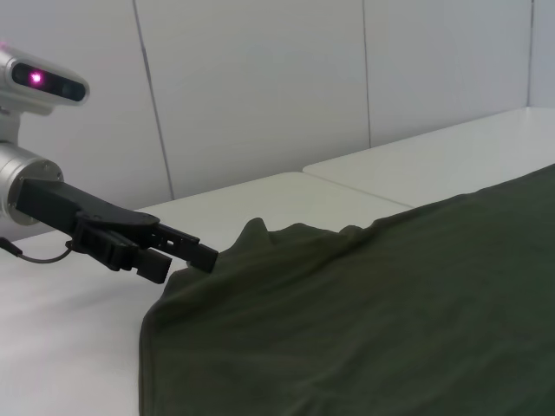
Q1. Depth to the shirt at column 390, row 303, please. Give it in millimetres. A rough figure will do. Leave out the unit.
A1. 453

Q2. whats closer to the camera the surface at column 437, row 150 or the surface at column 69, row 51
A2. surface at column 69, row 51

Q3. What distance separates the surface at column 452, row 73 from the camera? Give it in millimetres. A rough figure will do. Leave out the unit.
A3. 1038

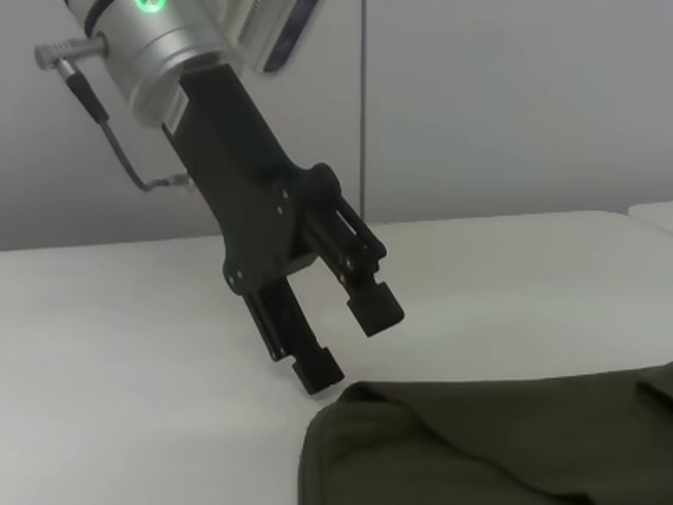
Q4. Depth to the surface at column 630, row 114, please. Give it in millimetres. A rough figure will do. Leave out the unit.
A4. 872

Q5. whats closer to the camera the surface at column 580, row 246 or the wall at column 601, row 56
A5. surface at column 580, row 246

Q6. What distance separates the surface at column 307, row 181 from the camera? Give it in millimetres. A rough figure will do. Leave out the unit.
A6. 430

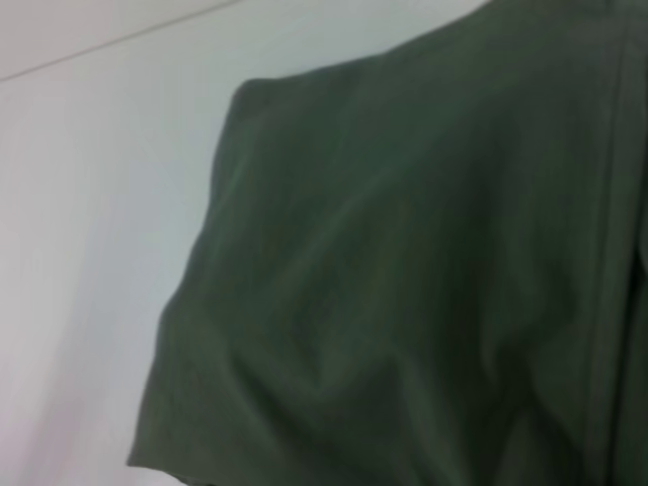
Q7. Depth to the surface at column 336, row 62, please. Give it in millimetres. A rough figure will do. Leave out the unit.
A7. 366

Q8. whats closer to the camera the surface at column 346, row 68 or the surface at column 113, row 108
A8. surface at column 346, row 68

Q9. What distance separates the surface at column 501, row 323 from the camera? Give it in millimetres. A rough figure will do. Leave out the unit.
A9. 241

